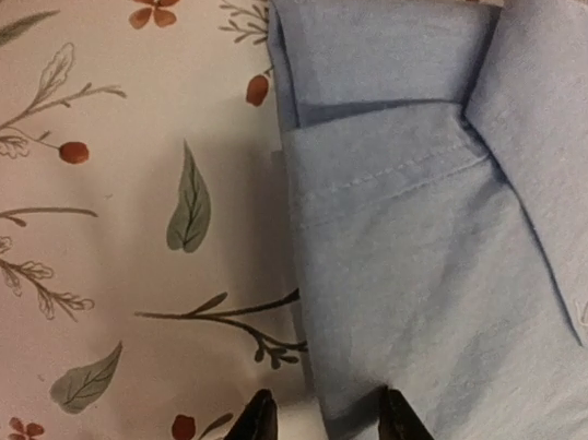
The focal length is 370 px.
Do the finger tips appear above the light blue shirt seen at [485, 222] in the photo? no
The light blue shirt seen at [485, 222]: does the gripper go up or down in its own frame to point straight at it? up
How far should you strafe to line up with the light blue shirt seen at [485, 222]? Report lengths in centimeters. 4.1 cm to the right
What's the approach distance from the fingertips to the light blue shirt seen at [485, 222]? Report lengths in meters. 0.021 m
